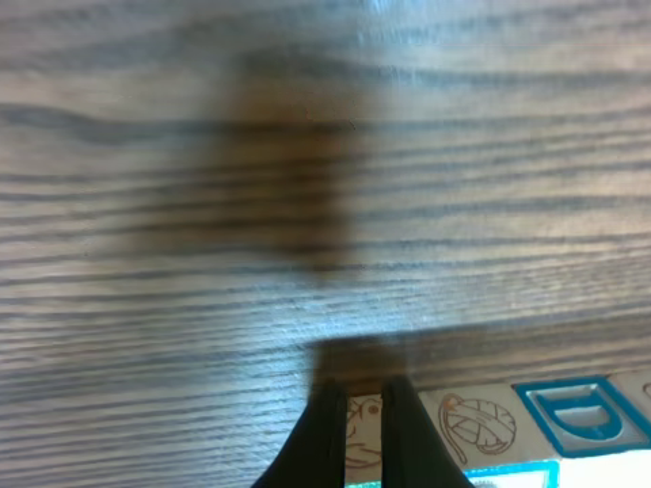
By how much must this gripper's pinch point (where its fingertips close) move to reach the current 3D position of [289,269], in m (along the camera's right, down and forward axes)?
(-0.015, -0.027, 0.020)

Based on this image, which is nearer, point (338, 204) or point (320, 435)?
point (320, 435)

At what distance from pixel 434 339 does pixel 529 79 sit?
0.236ft

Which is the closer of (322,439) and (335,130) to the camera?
(322,439)

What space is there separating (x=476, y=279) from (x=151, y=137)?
8.9cm

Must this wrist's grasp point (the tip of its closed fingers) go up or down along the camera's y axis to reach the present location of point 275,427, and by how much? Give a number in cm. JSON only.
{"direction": "down", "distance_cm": 2.1}

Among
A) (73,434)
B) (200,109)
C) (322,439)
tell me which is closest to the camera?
(322,439)

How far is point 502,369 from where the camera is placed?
0.417 feet

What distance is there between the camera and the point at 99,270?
0.373ft

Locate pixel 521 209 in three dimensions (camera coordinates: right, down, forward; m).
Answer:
(0.051, -0.009, 0.111)

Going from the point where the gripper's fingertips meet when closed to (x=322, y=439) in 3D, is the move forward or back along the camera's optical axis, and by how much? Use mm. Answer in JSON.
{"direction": "back", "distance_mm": 28}

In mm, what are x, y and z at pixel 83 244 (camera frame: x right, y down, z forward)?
(-59, 0, 111)

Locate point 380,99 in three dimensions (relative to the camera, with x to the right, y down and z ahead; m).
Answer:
(0.013, -0.033, 0.101)

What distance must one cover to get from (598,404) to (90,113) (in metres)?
0.149

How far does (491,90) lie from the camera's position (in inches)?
3.97

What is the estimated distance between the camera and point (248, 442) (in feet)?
0.437

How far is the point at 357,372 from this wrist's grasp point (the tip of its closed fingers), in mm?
31

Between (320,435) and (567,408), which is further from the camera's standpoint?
(567,408)

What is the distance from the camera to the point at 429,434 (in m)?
0.068

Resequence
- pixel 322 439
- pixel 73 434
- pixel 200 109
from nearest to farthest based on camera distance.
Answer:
pixel 322 439 → pixel 200 109 → pixel 73 434

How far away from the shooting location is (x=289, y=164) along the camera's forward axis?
0.347 feet

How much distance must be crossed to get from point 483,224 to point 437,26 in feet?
0.160

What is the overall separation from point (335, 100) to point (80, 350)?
9.3cm

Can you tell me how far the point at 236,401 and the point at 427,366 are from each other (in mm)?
56

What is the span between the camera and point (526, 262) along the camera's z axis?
11.6cm

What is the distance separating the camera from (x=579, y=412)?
0.114 meters

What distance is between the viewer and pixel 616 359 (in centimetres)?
12.7
